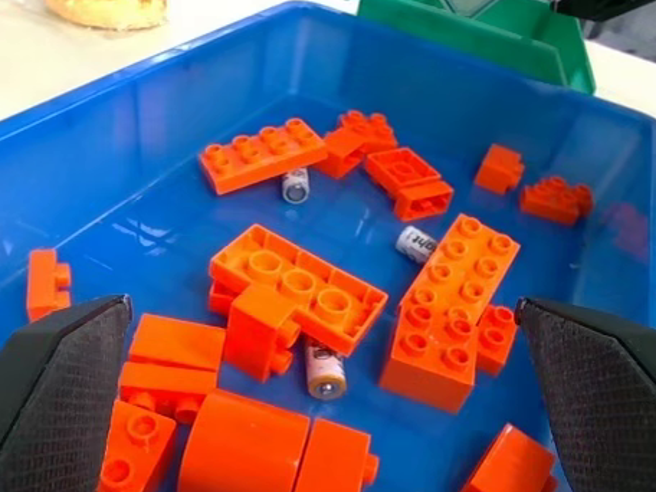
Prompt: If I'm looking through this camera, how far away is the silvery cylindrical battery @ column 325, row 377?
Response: 19.8 cm

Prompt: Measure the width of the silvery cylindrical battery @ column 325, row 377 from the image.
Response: 1.3 cm

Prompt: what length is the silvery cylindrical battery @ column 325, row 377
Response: 1.9 cm

